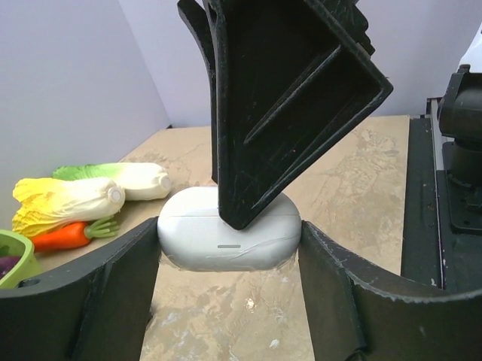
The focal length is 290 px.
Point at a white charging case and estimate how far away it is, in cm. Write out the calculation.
Location: (198, 241)
Edges: (157, 229), (300, 229)
Apparent size = 300 − 157 = 143 px
Actual size ≈ 6.4 cm
Depth = focal length × actual size / apparent size = 290 × 6.4 / 143 = 13.0 cm
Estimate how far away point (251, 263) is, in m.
0.131
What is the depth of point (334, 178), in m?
0.491
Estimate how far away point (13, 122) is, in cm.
58.3
